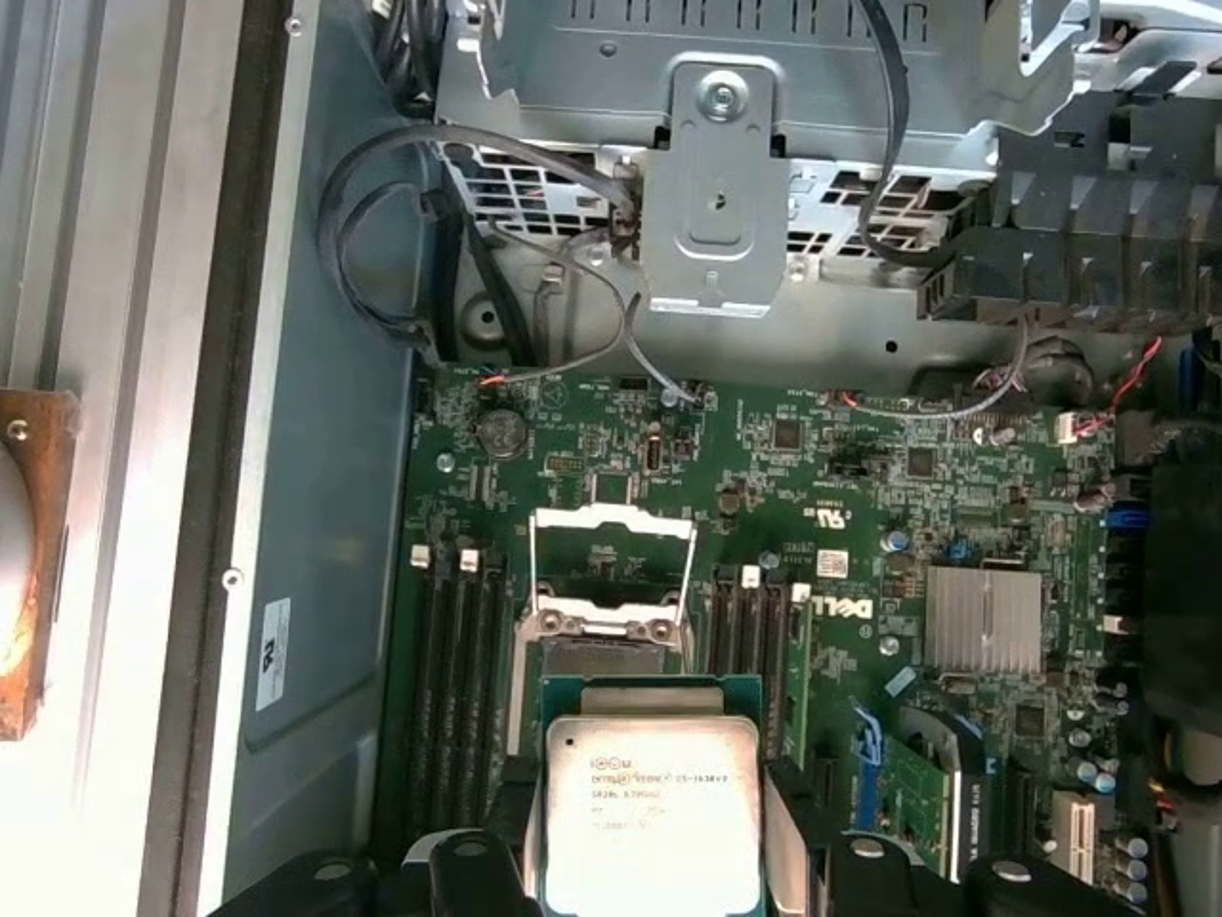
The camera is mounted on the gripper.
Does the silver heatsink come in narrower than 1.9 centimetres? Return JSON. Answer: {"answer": false}
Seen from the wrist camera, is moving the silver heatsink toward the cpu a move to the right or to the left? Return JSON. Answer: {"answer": "left"}
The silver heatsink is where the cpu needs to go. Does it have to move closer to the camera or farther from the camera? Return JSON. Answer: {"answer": "farther"}
